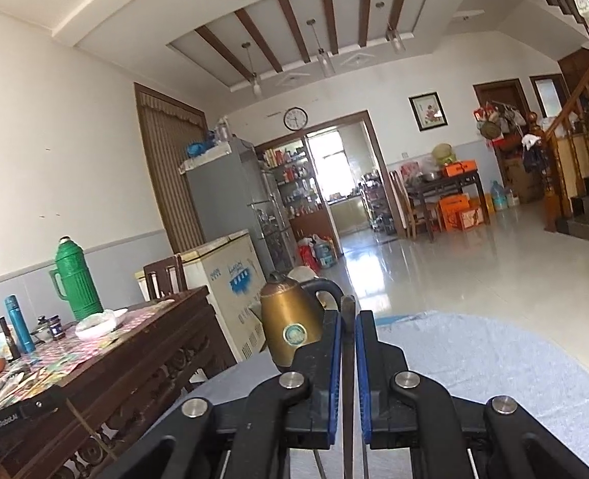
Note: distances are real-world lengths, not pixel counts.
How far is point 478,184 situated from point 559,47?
3.30 meters

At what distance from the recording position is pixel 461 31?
3.72 m

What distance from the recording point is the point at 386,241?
452.4 centimetres

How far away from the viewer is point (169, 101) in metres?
3.20

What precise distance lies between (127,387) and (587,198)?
340.0 cm

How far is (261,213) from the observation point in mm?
3303

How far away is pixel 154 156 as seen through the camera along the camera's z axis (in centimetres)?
274.1

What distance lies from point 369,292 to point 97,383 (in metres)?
2.55

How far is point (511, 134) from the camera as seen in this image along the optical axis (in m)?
4.00

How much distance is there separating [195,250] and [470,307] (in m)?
1.78

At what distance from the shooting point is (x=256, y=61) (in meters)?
3.43

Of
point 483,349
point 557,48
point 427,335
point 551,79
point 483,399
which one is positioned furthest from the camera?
point 551,79

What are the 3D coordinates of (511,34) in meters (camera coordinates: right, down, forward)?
(3.518, -3.562, 3.528)

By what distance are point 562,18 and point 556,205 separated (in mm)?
3341

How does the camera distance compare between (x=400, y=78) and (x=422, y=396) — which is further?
(x=400, y=78)

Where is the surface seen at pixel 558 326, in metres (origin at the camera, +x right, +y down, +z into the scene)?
(1.343, 0.468, 1.153)

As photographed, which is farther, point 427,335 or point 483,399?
point 427,335

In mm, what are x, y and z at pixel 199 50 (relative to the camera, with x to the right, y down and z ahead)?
(-1067, -1929, 2744)

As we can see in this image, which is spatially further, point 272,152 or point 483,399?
point 272,152

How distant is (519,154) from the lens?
3.88 meters

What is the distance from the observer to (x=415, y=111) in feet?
14.07

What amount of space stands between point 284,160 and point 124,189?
3022mm

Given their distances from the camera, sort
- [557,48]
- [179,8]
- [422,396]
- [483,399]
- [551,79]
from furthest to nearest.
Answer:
[551,79]
[557,48]
[179,8]
[483,399]
[422,396]
